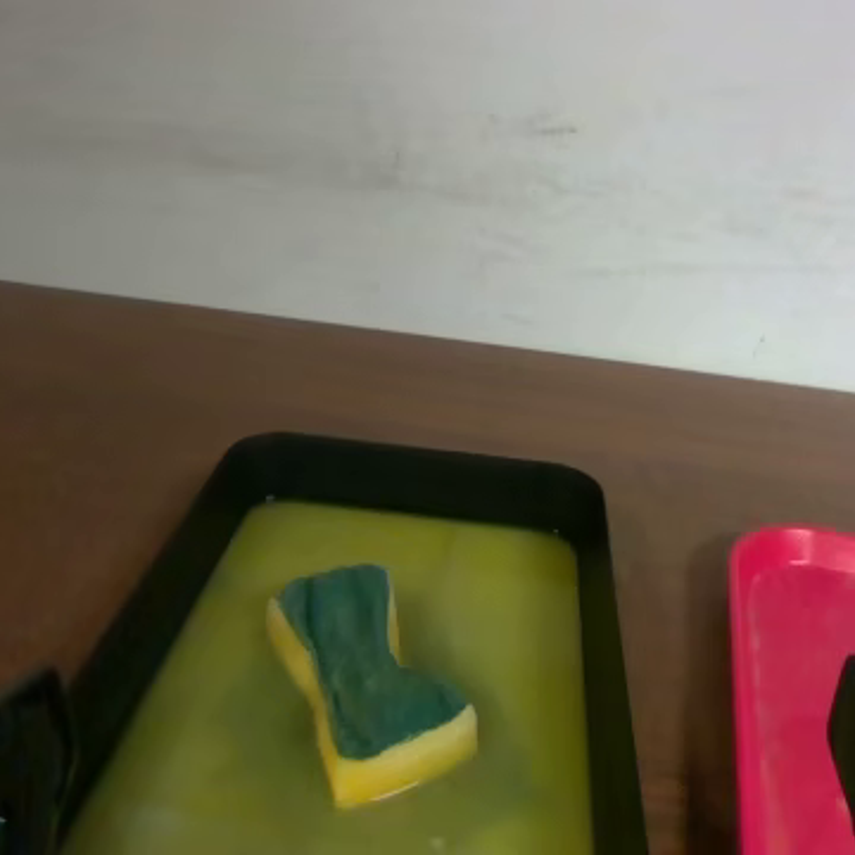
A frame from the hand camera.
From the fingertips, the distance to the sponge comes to 0.180 m.
